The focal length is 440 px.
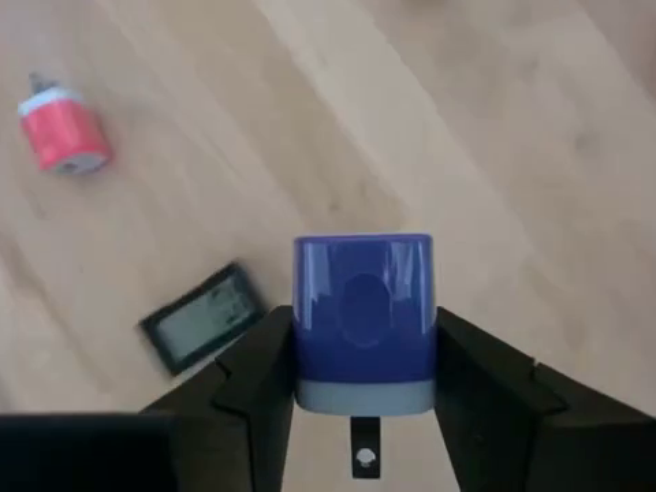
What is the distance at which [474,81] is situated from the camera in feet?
0.781

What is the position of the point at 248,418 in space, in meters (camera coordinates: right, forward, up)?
(-0.011, 0.058, -0.023)

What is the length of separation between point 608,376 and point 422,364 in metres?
0.199

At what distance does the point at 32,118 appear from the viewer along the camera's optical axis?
208mm

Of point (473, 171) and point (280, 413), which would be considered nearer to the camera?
point (280, 413)

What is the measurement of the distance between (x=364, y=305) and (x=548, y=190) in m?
0.191

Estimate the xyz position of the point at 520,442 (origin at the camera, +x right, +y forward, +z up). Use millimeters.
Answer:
(27, 63, -28)

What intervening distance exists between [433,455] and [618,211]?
0.525ft

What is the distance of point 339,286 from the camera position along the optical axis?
8.5 centimetres

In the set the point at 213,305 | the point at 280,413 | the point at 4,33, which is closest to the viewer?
the point at 280,413

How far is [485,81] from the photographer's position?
238 millimetres

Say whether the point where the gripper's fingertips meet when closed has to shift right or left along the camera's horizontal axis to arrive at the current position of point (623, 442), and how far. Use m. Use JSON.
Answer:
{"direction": "right", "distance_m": 0.022}

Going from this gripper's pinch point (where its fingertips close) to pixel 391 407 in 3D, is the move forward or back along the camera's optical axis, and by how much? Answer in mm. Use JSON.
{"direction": "back", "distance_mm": 26}

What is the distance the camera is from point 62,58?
0.242 metres

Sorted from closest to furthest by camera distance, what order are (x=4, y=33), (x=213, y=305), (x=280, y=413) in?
(x=280, y=413), (x=213, y=305), (x=4, y=33)

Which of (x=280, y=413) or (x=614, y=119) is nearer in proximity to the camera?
(x=280, y=413)

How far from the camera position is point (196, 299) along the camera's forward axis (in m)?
0.224

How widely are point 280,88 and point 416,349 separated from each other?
0.193 m

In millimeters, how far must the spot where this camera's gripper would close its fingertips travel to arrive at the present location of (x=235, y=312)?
126

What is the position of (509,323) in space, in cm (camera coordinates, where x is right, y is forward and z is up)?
(9.4, 23.3, -4.0)

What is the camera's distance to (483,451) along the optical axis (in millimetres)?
74

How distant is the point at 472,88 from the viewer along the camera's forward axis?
9.37 inches

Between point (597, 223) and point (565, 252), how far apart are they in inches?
0.90

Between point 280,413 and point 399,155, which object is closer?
point 280,413

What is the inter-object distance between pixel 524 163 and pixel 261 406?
215 millimetres

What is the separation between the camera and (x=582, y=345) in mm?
231

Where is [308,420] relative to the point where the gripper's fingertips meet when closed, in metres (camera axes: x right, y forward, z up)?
(-0.018, 0.123, -0.073)
